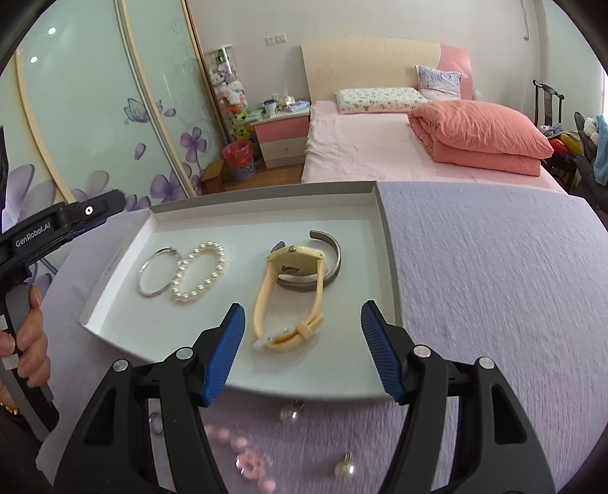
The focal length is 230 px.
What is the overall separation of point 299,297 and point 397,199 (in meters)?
0.169

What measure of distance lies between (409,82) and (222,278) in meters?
2.083

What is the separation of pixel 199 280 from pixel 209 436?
0.153 metres

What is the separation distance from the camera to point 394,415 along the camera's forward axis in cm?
11.6

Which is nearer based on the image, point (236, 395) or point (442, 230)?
point (236, 395)

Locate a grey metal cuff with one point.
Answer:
[327,266]

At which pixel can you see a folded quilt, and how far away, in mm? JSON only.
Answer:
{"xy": [478, 132], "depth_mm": 674}

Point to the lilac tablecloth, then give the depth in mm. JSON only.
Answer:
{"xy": [494, 289], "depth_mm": 158}

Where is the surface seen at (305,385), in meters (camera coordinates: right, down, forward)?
(0.001, 0.096, 0.142)

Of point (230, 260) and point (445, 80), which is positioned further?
point (445, 80)

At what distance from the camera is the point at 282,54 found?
1.458 m

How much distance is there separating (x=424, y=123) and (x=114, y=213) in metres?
1.295

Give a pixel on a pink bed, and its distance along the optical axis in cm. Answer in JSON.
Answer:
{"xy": [365, 152], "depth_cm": 98.5}

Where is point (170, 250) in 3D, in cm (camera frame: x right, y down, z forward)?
(-16.8, 0.5, 26.3)

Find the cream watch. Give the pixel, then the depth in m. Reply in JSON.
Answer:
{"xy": [292, 296], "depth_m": 0.195}

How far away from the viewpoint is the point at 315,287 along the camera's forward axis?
19.2 centimetres

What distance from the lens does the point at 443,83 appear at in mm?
1279

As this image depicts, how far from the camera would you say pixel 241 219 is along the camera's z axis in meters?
0.277

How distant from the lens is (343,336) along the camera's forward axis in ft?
0.535

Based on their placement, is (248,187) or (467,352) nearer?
(467,352)

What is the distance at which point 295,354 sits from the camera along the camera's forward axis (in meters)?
0.160

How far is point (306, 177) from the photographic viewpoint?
0.926 meters
